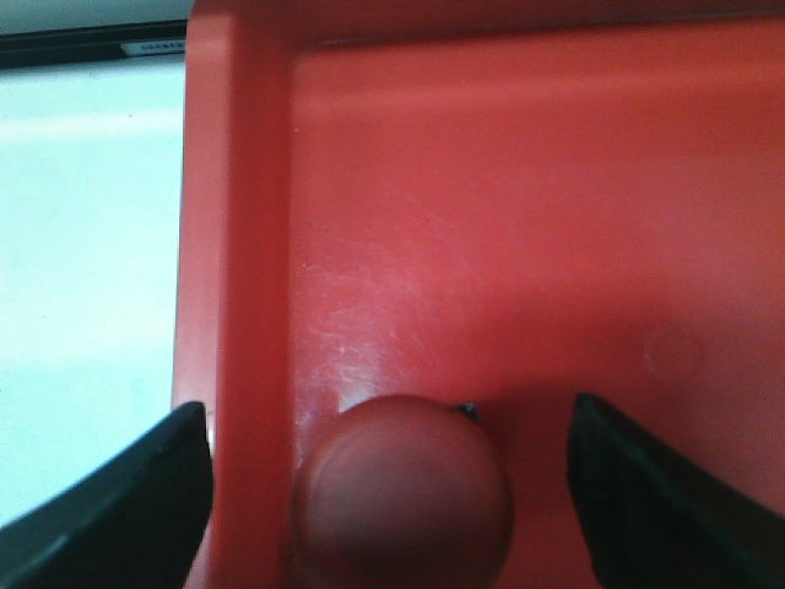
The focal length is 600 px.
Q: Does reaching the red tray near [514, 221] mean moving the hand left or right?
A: right
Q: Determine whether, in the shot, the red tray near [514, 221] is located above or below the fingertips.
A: above
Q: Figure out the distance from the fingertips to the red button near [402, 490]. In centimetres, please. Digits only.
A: 1.5
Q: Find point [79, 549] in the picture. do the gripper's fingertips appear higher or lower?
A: higher
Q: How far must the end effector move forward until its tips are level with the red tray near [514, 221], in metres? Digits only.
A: 0.086
